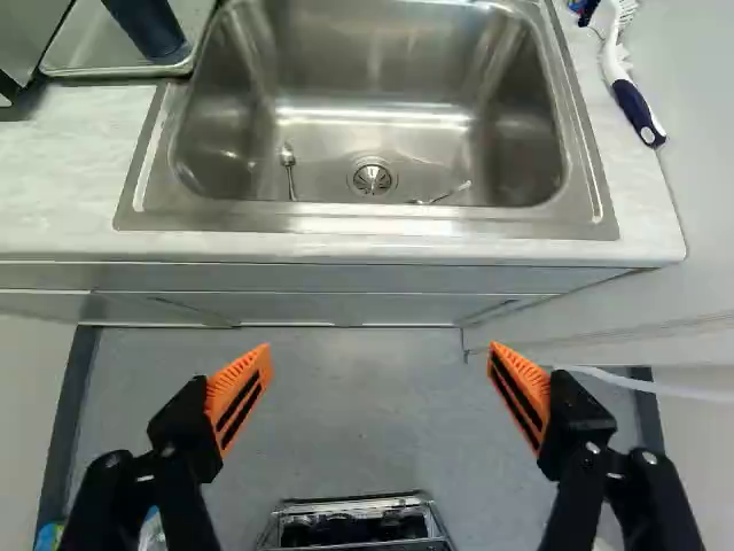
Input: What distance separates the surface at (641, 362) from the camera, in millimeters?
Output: About 419 mm.
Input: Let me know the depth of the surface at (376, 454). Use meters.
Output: About 1.068 m.
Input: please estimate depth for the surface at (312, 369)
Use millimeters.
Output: About 1142 mm.
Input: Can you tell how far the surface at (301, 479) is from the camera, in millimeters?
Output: About 1034 mm.
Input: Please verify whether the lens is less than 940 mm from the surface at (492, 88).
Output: Yes.
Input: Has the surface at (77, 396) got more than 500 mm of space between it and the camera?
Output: Yes.
